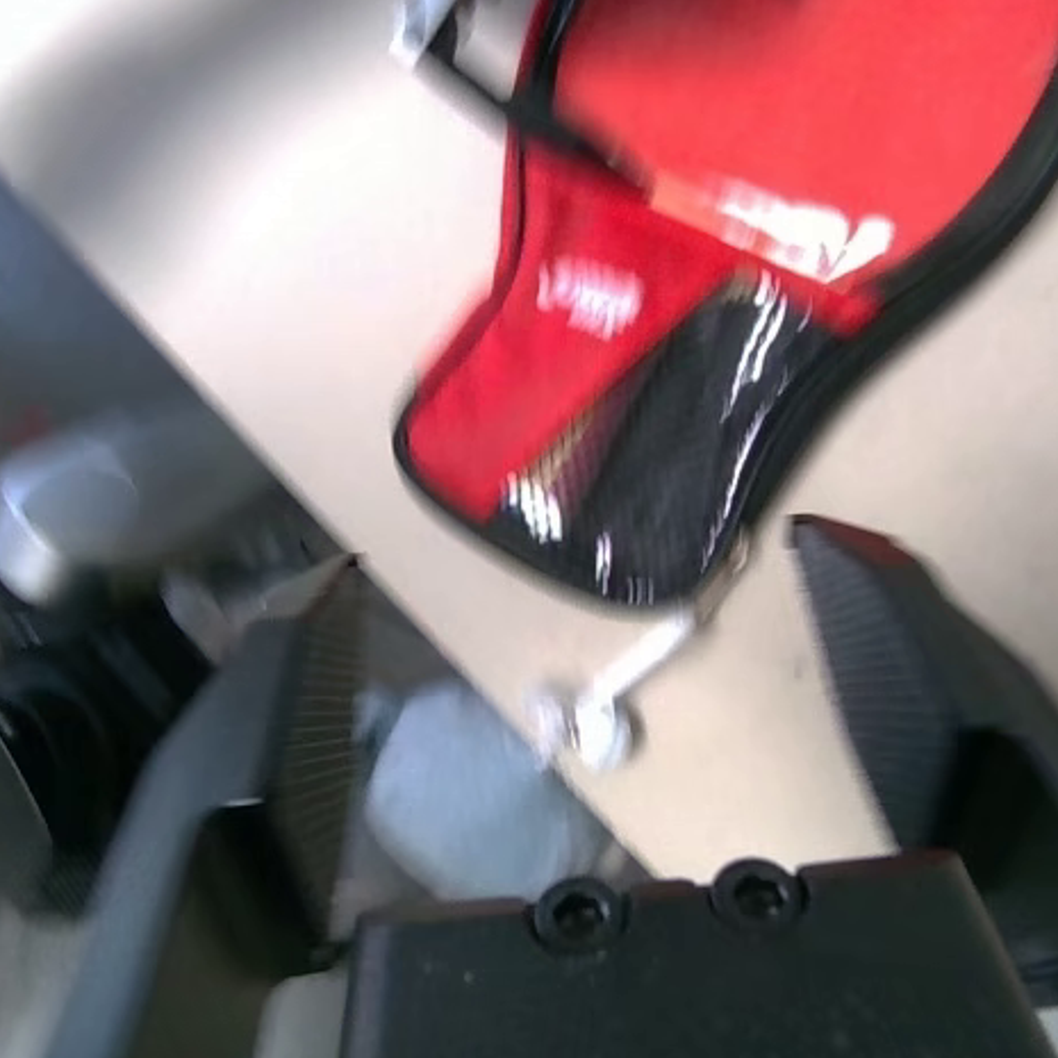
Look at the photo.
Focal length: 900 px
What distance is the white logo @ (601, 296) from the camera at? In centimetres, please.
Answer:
32.0cm
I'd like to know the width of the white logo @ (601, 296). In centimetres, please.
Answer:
2.5cm
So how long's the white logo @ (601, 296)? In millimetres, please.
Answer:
38mm
